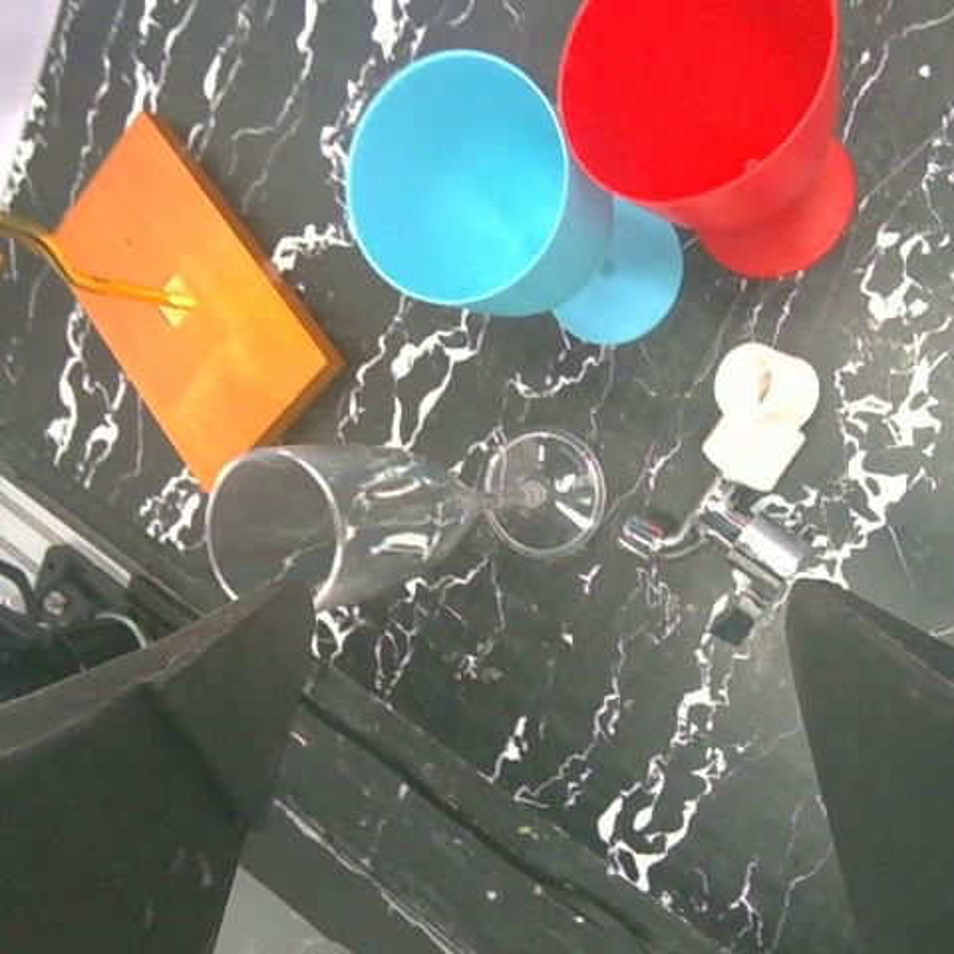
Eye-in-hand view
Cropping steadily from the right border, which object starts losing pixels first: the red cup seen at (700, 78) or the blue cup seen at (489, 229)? The red cup
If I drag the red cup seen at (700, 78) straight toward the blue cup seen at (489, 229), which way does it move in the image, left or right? Left
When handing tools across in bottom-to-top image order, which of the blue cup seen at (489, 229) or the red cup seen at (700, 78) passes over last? The red cup
